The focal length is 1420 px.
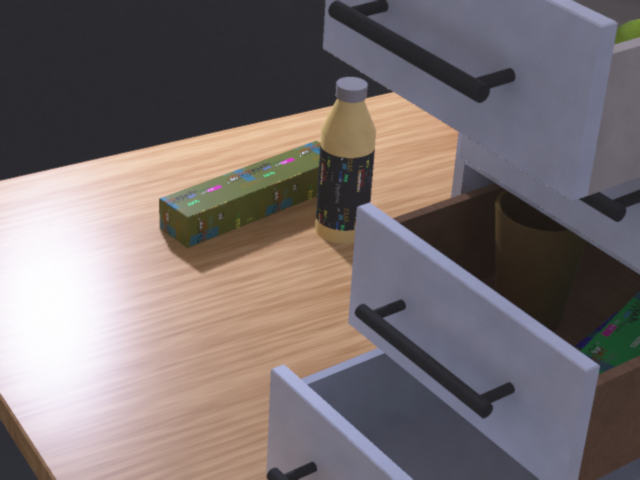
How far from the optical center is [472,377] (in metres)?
0.968

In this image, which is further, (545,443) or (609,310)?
(609,310)

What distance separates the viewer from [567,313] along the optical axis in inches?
43.48

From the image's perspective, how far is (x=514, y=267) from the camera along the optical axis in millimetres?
1046

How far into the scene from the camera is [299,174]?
146.6 centimetres

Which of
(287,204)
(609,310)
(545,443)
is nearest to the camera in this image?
(545,443)

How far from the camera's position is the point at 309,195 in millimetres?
1491

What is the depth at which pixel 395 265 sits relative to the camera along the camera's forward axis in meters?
1.006

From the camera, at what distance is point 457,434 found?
1157 millimetres

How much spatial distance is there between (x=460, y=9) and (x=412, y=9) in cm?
4.4

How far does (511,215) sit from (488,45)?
0.298 m

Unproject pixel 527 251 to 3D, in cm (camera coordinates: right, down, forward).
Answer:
(15.1, 0.8, 103.1)

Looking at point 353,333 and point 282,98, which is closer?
point 353,333

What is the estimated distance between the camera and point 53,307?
4.275 ft

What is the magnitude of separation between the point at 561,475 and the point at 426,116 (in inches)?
32.01

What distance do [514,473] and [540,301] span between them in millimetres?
153

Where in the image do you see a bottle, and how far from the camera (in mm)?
[345,162], 1375 mm

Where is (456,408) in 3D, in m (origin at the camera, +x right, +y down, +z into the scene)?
(0.096, 0.118, 0.994)
